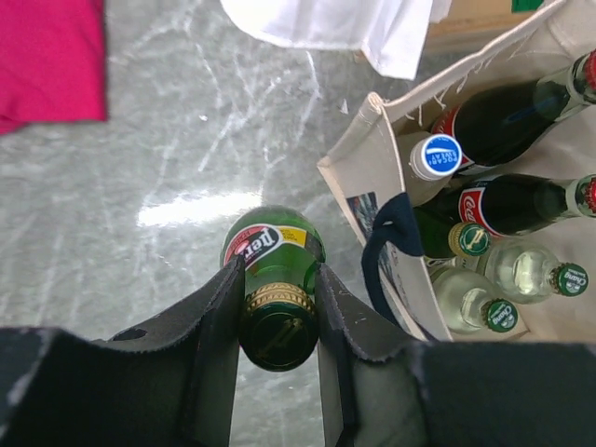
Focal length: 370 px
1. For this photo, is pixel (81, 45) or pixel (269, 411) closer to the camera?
pixel (269, 411)
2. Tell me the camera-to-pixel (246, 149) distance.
roughly 45.5 centimeters
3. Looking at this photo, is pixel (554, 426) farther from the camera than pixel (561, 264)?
no
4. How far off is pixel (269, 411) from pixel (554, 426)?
roughly 4.1 centimeters
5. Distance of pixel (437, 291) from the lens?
roughly 35.5 centimeters
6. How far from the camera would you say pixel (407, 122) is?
roughly 24.3 centimeters
